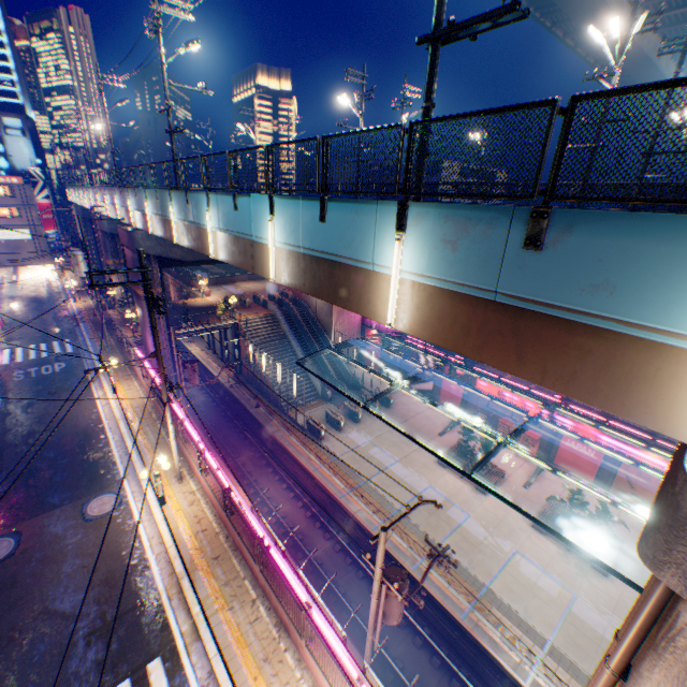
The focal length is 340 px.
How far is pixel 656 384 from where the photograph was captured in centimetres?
423

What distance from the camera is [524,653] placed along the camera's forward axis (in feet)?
49.2

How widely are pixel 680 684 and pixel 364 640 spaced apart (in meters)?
16.0

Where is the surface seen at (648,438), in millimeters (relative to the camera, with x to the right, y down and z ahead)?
(18934, 5890, 21297)

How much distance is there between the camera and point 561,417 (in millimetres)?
24984

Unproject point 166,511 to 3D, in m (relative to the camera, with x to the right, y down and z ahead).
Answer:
(-7.07, 6.73, 13.76)

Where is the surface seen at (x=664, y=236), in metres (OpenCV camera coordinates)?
(3.62, -1.20, 3.87)

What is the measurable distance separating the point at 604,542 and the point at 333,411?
18928 millimetres

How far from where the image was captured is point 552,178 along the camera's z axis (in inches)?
176

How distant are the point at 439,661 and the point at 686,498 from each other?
17266 millimetres

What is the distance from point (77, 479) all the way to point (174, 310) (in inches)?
941

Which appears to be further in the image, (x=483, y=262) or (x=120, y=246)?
(x=120, y=246)

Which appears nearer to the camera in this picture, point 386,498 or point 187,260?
point 386,498

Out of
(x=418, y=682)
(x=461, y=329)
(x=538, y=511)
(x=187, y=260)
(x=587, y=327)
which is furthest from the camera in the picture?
(x=187, y=260)

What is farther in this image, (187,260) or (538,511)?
(187,260)

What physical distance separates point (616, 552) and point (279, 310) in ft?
105

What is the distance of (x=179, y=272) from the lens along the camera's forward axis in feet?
163

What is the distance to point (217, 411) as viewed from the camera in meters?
32.7

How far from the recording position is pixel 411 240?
6.53m

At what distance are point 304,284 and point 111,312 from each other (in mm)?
33473

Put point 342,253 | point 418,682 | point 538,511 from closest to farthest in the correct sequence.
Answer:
point 342,253 → point 418,682 → point 538,511

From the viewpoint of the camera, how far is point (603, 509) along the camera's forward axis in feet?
61.5

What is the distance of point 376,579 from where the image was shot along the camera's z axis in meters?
9.66
